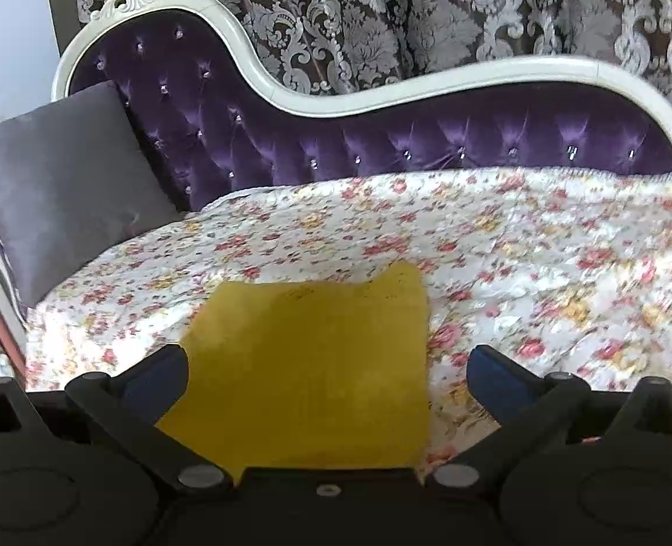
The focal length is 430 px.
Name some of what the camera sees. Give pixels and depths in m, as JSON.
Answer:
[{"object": "square grey cushion", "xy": [60, 195], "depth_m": 0.636}, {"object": "white-framed chaise", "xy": [385, 143], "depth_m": 0.723}]

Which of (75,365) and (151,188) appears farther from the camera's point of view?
(151,188)

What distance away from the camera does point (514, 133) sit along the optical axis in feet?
1.99

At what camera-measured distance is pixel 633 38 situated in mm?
479

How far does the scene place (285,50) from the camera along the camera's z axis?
76.2 cm

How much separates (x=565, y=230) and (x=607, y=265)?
91mm

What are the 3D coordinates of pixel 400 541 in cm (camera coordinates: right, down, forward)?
(0.8, 3.4, 4.7)

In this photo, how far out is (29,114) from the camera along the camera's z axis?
0.62m

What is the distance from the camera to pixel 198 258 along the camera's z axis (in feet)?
1.97

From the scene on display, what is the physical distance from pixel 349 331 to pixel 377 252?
18.2cm

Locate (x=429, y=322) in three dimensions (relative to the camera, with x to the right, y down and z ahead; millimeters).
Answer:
(78, 42, 355)

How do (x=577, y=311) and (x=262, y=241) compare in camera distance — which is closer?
(x=577, y=311)

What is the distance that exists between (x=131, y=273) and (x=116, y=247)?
0.14 m

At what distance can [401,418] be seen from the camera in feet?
0.83

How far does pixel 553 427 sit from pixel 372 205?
23.26 inches

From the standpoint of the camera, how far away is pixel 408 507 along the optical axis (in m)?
0.05

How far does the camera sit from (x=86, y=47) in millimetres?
773

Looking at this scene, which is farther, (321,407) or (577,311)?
(577,311)
